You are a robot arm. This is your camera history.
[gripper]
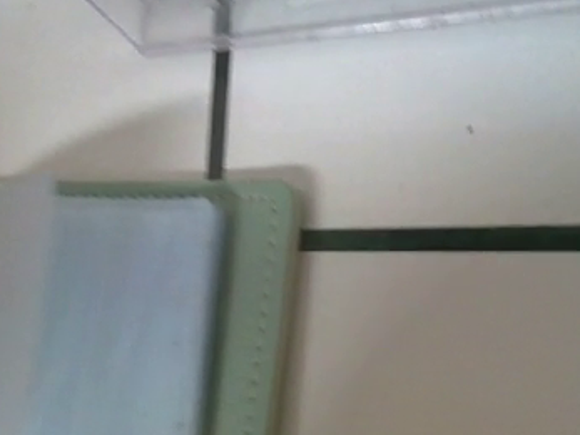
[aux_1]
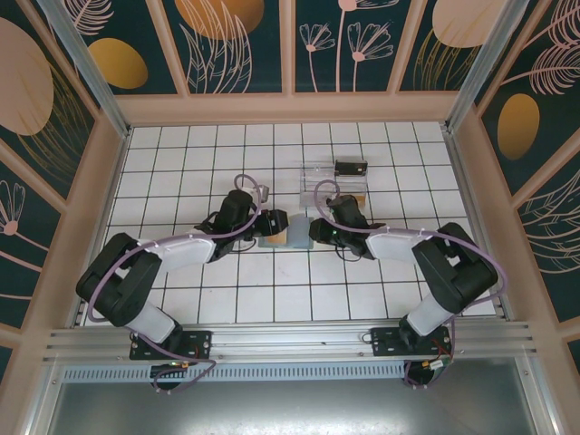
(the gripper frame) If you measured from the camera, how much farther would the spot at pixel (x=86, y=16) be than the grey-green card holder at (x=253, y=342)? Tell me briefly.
Around 36 mm deeper.
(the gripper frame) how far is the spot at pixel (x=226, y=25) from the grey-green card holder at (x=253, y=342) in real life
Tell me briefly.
approx 61 mm
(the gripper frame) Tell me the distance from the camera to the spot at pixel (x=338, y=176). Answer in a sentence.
It's 117 mm away.
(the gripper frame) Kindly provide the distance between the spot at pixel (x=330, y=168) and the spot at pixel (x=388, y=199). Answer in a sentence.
My estimate is 12 mm.
